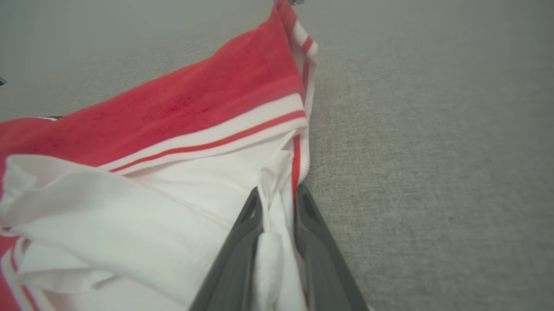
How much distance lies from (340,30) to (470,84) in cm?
10.4

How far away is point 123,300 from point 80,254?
1.22 inches

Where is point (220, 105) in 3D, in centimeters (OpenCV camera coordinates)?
(-2.9, -3.6, 11.3)

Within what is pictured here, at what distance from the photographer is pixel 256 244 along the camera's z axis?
0.236ft

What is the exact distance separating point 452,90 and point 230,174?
12.3 centimetres

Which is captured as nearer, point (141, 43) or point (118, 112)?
point (118, 112)

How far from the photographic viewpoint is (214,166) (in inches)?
4.13

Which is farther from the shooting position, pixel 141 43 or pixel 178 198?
pixel 141 43

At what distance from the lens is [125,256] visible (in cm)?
8.7

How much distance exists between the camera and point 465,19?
147mm

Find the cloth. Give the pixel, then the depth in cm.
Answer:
(194, 99), 11.4 cm

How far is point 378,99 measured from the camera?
114 mm

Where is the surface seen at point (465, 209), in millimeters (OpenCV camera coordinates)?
(70, 14, 77)

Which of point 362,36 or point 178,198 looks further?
point 362,36

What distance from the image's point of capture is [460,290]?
2.58 inches

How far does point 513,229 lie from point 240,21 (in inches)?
10.95

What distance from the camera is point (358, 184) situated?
0.295ft

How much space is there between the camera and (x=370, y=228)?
0.080 m
